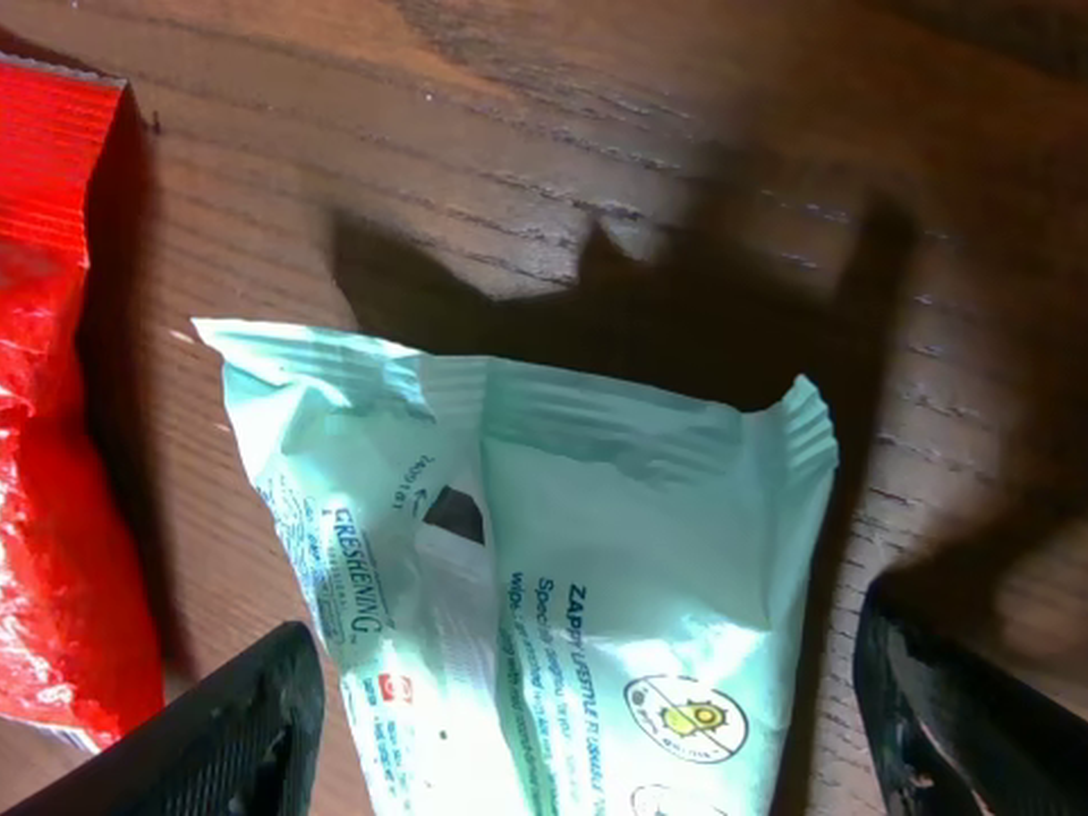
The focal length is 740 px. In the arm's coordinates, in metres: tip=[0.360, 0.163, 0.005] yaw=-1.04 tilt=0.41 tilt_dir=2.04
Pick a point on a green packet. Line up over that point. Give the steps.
Green packet: at (549, 522)
Going straight down, the gripper lands at: (569, 674)
Error right in the picture ≈ -0.001 m
Error up in the picture ≈ 0.024 m
Picture right, in the arm's axes = (cos(yaw), sin(yaw)) = (cos(-1.04), sin(-1.04)) = (0.506, -0.862)
Picture up, in the arm's axes = (-sin(yaw), cos(yaw)) = (0.862, 0.506)
Move = error right × picture right + error up × picture up = -0.001 × (0.506, -0.862) + 0.024 × (0.862, 0.506) = (0.020, 0.013) m
New position = tip + move = (0.360, 0.163) + (0.020, 0.013) = (0.380, 0.176) m
Distance to move = √(0.020² + 0.013²) = 0.024 m
Lined up already (within 0.02 m)? 0.024 ≥ 0.02, so no
